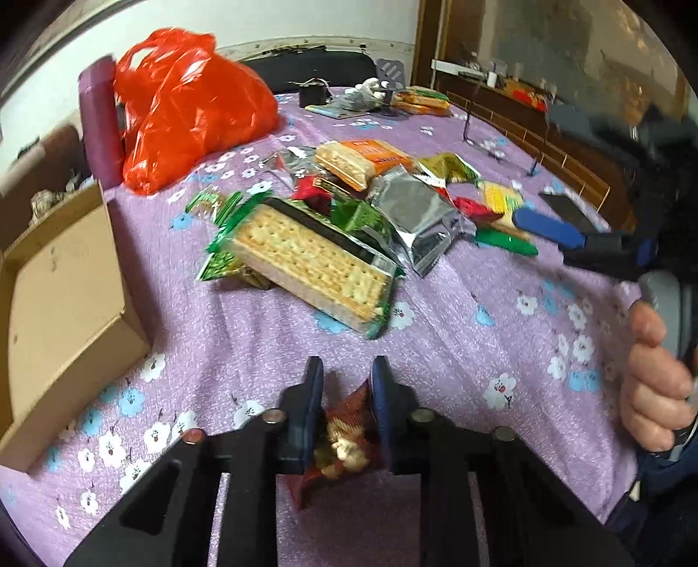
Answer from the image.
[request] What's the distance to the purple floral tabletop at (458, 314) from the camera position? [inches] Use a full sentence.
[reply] The z-distance from the camera to the purple floral tabletop at (458, 314) is 6.3 in.
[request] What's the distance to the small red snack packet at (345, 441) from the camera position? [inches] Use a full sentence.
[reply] The z-distance from the camera to the small red snack packet at (345, 441) is 3.5 in.
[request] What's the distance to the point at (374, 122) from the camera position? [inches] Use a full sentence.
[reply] The z-distance from the camera to the point at (374, 122) is 15.6 in.
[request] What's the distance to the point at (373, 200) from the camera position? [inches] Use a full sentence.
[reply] The z-distance from the camera to the point at (373, 200) is 8.0 in.
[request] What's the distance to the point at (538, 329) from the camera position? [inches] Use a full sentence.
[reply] The z-distance from the camera to the point at (538, 329) is 6.2 in.
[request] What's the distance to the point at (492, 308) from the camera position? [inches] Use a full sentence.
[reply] The z-distance from the camera to the point at (492, 308) is 6.6 in.
